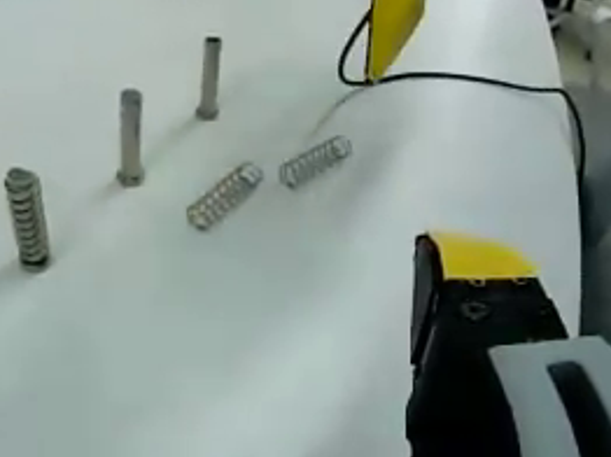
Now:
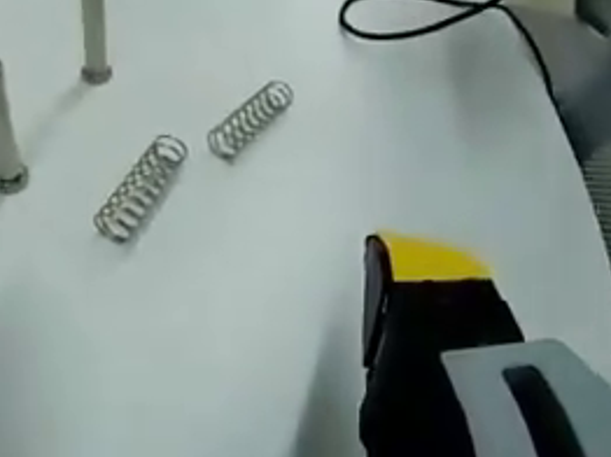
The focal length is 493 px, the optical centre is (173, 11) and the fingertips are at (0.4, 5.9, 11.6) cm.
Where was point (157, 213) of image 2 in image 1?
[233, 220]
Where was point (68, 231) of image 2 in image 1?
[166, 224]
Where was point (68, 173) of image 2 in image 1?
[173, 180]
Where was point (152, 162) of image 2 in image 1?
[235, 180]
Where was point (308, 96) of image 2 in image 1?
[364, 149]
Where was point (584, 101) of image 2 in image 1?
[602, 181]
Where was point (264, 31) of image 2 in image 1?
[344, 93]
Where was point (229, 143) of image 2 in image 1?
[295, 176]
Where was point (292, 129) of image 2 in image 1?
[347, 173]
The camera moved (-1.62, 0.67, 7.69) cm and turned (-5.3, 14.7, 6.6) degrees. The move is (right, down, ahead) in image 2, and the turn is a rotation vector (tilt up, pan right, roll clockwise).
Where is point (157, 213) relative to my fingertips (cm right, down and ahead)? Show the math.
Match in image 1: (233, 220)
Lens distortion: too large to triangulate
Depth by eye ≈ 17.9 cm
Right of the camera ≈ -0.6 cm
Down from the camera ≈ 7.8 cm
From the fingertips = (right, down, depth) − fingertips = (-0.6, 7.8, 17.9) − (0.4, 5.9, 11.6) = (-1.0, 1.9, 6.3) cm
Between the fingers? no
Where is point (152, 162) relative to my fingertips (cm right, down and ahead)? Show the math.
Match in image 1: (235, 180)
Lens distortion: too large to triangulate
Depth by eye ≈ 19.6 cm
Right of the camera ≈ -0.9 cm
Down from the camera ≈ 6.2 cm
From the fingertips = (right, down, depth) − fingertips = (-0.9, 6.2, 19.6) − (0.4, 5.9, 11.6) = (-1.3, 0.3, 8.0) cm
Between the fingers? no
